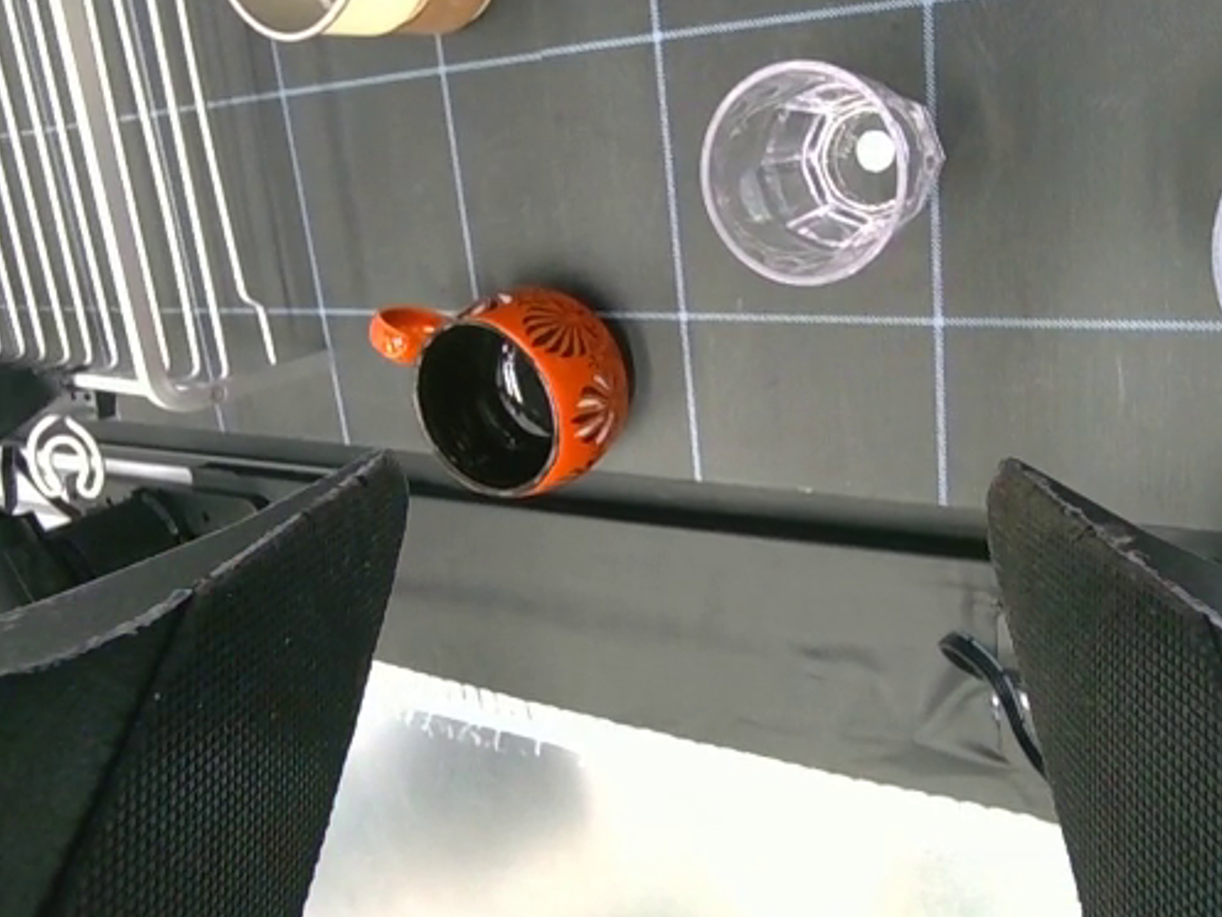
Operator: Is the orange cup too wide to fit in a gripper that opens to 2 inches? True or false?
Robot: True
Operator: Locate the orange cup first; is the dish rack at [141, 272] on its left or right side in the image?
Robot: Left
